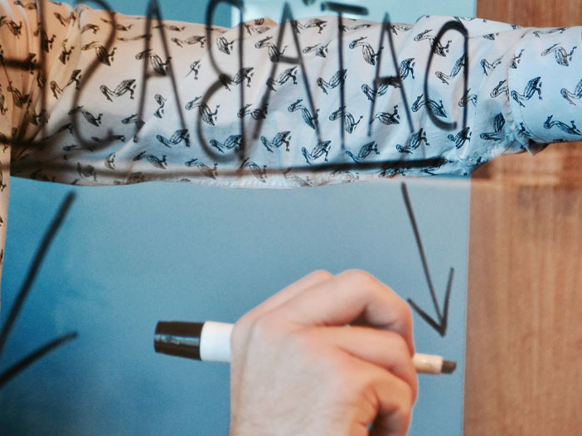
How far is the shirt cuff at [553, 89] from where the picture was taken? Roughly is fine.
Answer: The camera is 75 centimeters from the shirt cuff at [553, 89].
